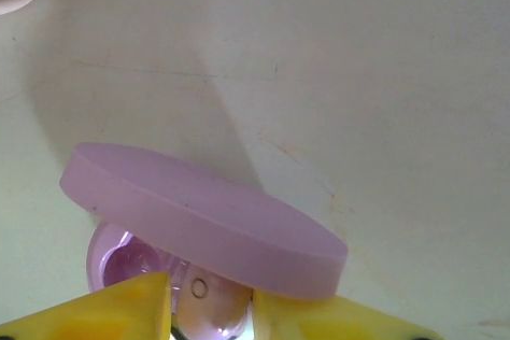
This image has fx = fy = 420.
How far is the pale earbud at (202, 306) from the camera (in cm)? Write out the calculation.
True size: about 1.5 cm
Edge pixels: (179, 297), (245, 325)
Apparent size = sqrt((245 - 179)^2 + (325 - 297)^2) = 72 px
Depth = focal length * true size / apparent size = 420 * 1.5 / 72 = 8.8 cm
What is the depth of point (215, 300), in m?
0.083
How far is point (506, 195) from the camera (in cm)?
10.0
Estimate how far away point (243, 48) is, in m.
0.119
